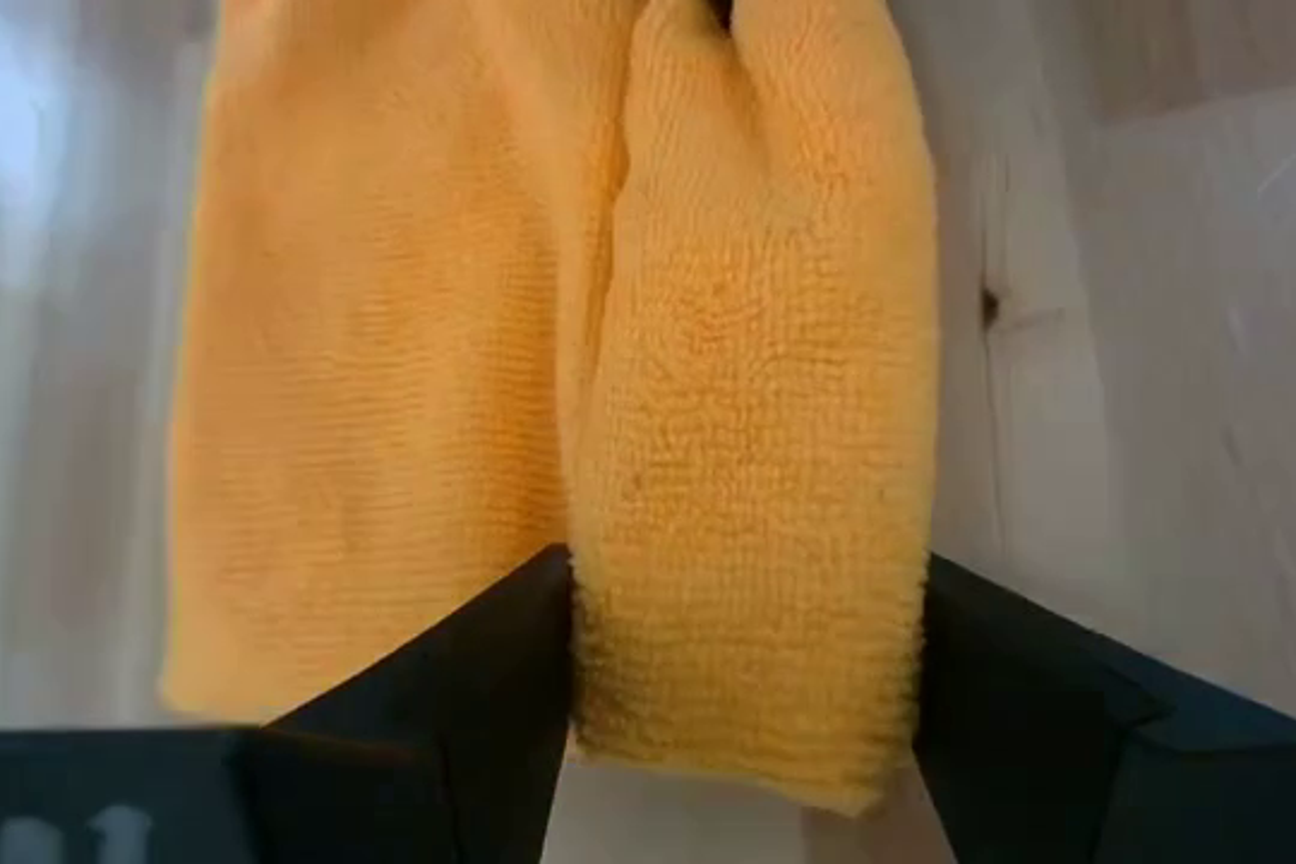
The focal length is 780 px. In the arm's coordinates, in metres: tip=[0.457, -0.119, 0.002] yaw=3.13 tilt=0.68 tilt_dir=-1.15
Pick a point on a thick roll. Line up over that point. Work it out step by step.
Thick roll: at (762, 457)
Where the gripper would land: (722, 576)
Offset right in the picture ≈ 0.010 m
Offset up in the picture ≈ 0.012 m
Picture right, in the arm's axes = (cos(yaw), sin(yaw)) = (cos(3.13), sin(3.13)) = (-1.000, 0.012)
Picture up, in the arm's axes = (-sin(yaw), cos(yaw)) = (-0.012, -1.000)
Move = offset right × picture right + offset up × picture up = 0.010 × (-1.000, 0.012) + 0.012 × (-0.012, -1.000) = (-0.010, -0.012) m
Target = tip + move = (0.457, -0.119) + (-0.010, -0.012) = (0.447, -0.131) m
Distance to move = √((-0.010)² + (-0.012)²) = 0.016 m
Lined up before moving (within 0.02 m)? 0.016 < 0.02, so yes
